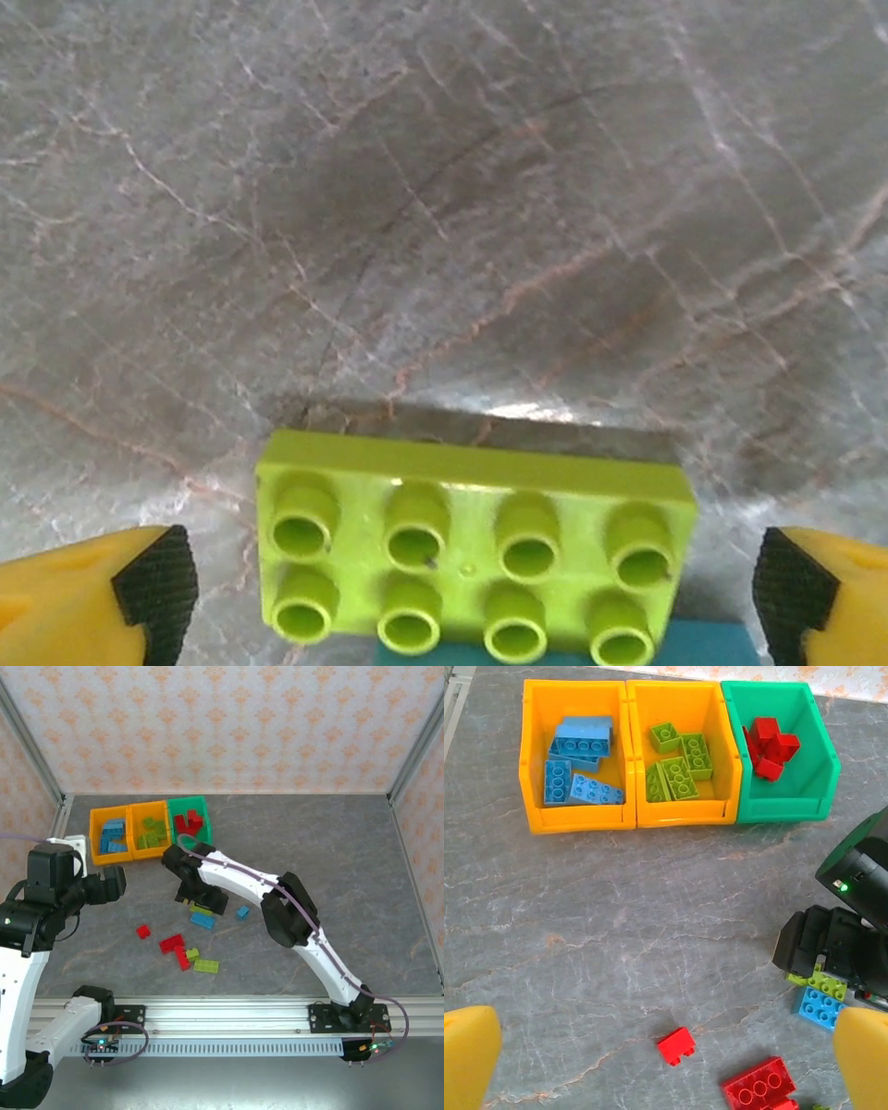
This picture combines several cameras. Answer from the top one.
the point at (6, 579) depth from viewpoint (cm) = 8
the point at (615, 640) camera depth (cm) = 10
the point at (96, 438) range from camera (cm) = 11
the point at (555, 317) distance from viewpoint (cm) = 9
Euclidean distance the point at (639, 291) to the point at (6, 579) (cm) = 8
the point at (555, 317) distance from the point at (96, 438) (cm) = 7
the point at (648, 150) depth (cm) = 8
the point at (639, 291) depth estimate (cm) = 9
